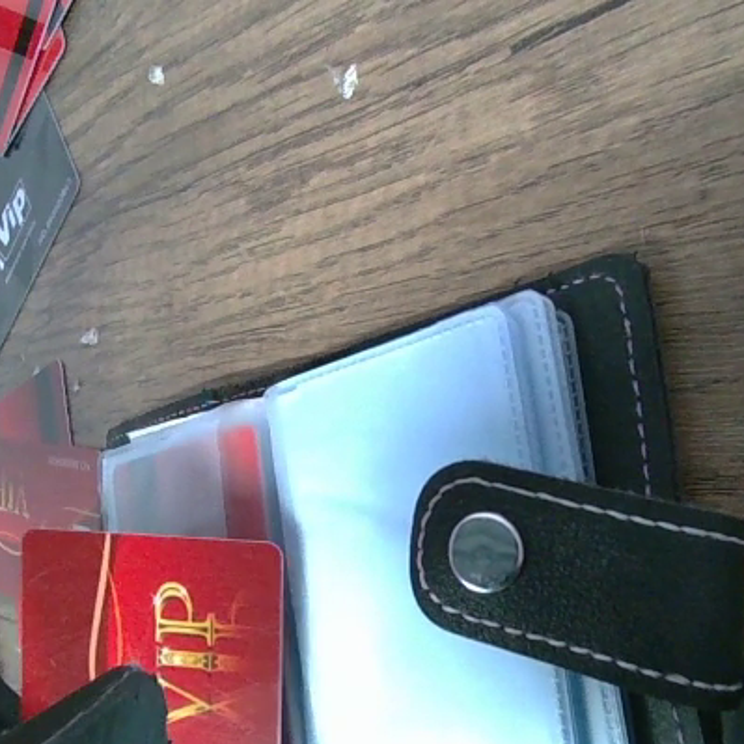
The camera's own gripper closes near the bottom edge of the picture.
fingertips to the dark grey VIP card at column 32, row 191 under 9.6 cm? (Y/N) N.
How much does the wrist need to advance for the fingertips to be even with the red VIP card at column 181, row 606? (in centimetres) 3.9 cm.
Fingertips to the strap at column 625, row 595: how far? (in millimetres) 29 mm.
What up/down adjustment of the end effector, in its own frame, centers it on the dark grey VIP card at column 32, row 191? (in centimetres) Up 4.7 cm.
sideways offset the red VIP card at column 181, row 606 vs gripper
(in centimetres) Left 5.0 cm.
